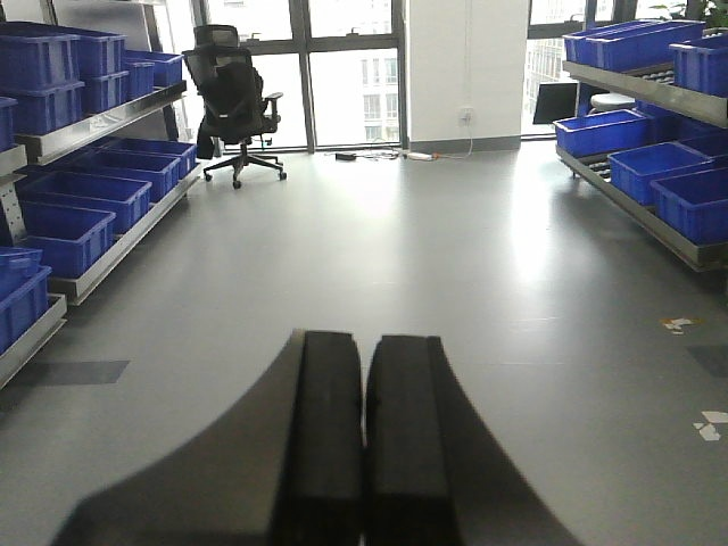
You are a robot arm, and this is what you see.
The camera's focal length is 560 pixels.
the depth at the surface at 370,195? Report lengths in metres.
3.56 m.
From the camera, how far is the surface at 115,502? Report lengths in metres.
0.06 m.
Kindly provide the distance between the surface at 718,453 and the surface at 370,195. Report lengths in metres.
2.44 m.
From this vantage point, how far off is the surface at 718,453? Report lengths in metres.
1.40 m.
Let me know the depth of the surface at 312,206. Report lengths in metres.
3.41 m.
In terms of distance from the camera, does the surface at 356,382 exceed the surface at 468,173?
No.
